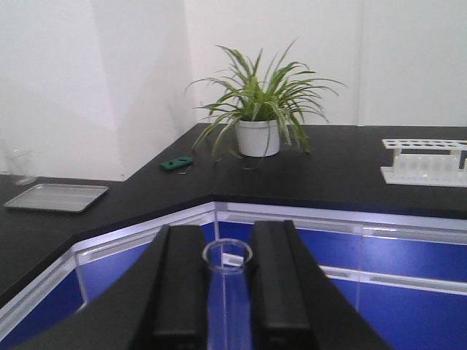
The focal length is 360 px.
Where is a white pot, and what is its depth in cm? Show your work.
Location: (257, 136)
Endpoints: (237, 138), (279, 138)
Apparent span = 279 − 237 = 42 px
True span ≈ 14.1 cm
Distance = focal length × true span / apparent span = 360 × 14.1 / 42 = 120.9 cm
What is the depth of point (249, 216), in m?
1.00
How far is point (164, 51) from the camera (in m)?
1.35
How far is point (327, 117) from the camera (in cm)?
156.9
